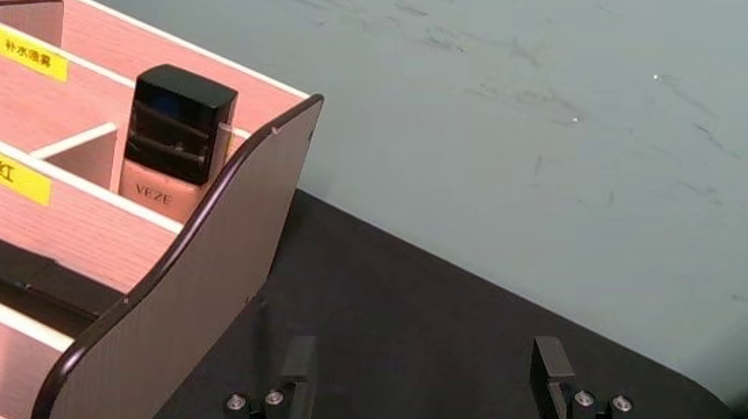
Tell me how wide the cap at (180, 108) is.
4.0 centimetres.

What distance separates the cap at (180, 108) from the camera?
22.3 centimetres.

